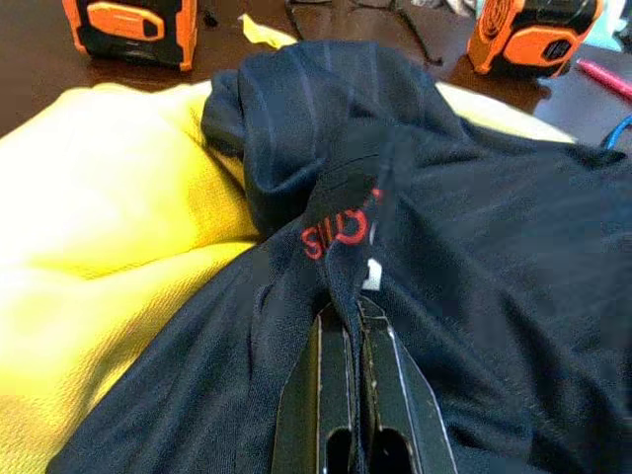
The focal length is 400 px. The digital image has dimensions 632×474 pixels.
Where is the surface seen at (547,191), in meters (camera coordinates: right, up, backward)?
(0.080, 0.016, -0.140)

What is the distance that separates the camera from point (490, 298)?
112 mm

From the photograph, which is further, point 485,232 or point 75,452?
point 485,232

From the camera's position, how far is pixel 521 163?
0.146 m

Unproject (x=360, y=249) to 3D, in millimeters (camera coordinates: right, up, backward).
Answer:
(10, -3, -96)

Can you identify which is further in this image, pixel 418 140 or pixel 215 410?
pixel 418 140

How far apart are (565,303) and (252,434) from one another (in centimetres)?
9.1

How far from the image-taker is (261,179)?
126 millimetres

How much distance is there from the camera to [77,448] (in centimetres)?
9.1

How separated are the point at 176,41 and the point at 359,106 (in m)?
0.229

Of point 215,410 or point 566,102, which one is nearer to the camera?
point 215,410

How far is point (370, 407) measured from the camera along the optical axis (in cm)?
6.9

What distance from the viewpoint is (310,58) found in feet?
0.488

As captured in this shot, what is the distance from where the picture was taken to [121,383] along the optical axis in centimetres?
9.7

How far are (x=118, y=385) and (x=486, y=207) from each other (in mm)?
118

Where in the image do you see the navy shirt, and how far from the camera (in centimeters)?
(475, 247), 12.2 centimeters

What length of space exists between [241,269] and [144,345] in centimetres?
3.4

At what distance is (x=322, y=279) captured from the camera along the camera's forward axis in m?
0.097
